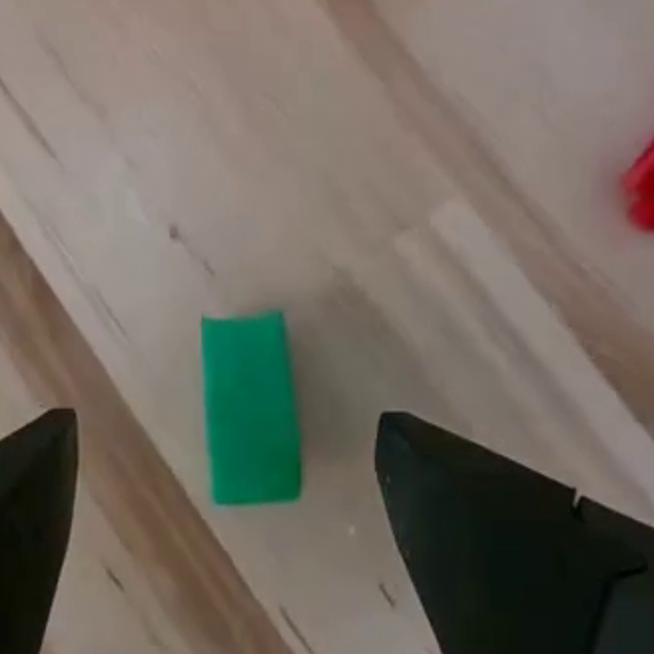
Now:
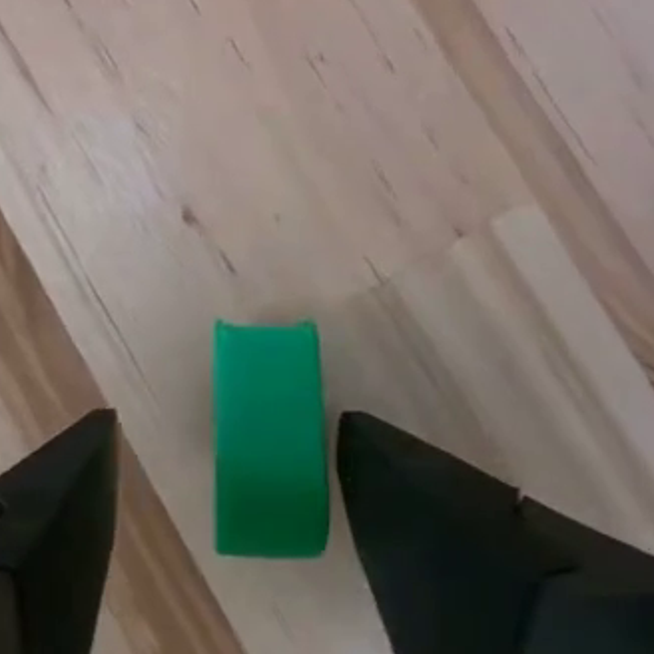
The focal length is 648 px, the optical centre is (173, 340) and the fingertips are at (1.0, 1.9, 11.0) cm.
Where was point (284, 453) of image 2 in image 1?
[262, 416]
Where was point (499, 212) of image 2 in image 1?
[433, 206]
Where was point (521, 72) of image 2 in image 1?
[444, 92]
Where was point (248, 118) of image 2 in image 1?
[216, 148]
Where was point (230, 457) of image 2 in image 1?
[219, 426]
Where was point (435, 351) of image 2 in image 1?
[390, 328]
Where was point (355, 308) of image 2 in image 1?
[318, 295]
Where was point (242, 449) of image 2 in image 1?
[229, 418]
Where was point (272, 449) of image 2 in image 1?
[252, 414]
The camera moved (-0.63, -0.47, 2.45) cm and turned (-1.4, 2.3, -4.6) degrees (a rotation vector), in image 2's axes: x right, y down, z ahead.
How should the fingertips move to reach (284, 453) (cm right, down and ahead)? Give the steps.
In image 1: (262, 416)
Lens distortion: small
Without the rotation = (262, 416) rotated by (1.4, -2.3, 4.6) degrees = (230, 405)
Parallax in x = 230 - 284 = -54 px
Pixels from centre = 230 - 173 = 57 px
Depth = (focal length * move right - pixels from centre * move ahead) / parallax = (648 * (-0.63) - 57 * 2.45) / (-54) = (-408.24 - 139.65) / (-54) = -547.89 / (-54) = 10.1 cm
Right of the camera = (x - centre x) * depth / focal length = (284 - 173) * 10.1 / 648 = 1.7 cm
Down from the camera = (y - centre y) * depth / focal length = (453 - 340) * 10.1 / 648 = 1.8 cm
From the fingertips = (right, down, depth) - fingertips = (1.7, 1.8, 10.1) - (1.0, 1.9, 11.0) = (0.7, -0.1, -0.9) cm
Between the fingers? yes
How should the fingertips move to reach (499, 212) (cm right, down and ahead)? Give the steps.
In image 1: (433, 206)
Lens distortion: small
Without the rotation = (433, 206) rotated by (1.4, -2.3, 4.6) degrees = (415, 212)
Parallax in x = 415 - 499 = -84 px
Pixels from centre = 415 - 173 = 242 px
Depth = (focal length * move right - pixels from centre * move ahead) / parallax = (648 * (-0.63) - 242 * 2.45) / (-84) = (-408.24 - 592.9) / (-84) = -1001.14 / (-84) = 11.9 cm
Right of the camera = (x - centre x) * depth / focal length = (499 - 173) * 11.9 / 648 = 6.0 cm
Down from the camera = (y - centre y) * depth / focal length = (212 - 340) * 11.9 / 648 = -2.4 cm
From the fingertips = (right, down, depth) - fingertips = (6.0, -2.4, 11.9) - (1.0, 1.9, 11.0) = (5.0, -4.3, 0.9) cm
Between the fingers? no
